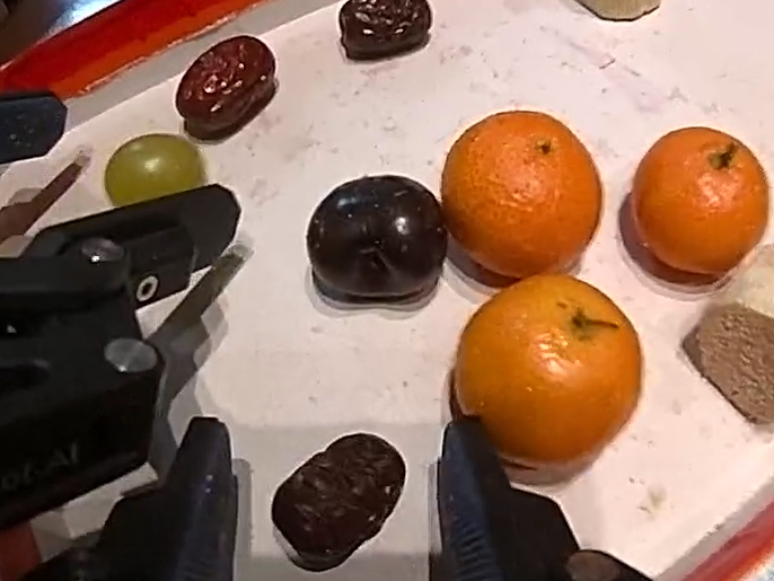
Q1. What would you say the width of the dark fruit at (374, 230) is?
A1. 2.9 cm

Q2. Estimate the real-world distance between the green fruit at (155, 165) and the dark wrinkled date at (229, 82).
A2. 3.6 cm

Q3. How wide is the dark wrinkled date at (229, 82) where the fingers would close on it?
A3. 3.1 cm

